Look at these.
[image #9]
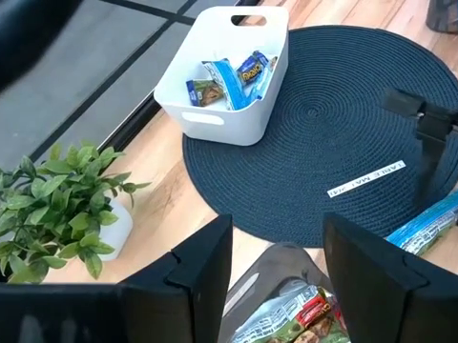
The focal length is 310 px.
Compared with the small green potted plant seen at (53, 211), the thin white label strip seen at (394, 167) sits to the right in the photo.
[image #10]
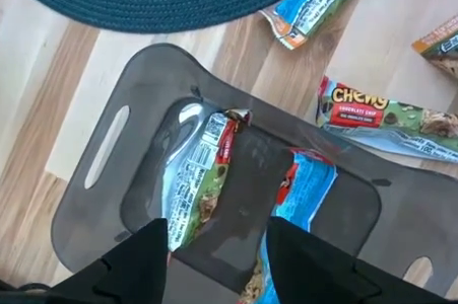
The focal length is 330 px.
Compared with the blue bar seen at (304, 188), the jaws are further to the left in the image.
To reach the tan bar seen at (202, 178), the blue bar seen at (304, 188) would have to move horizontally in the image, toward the left.
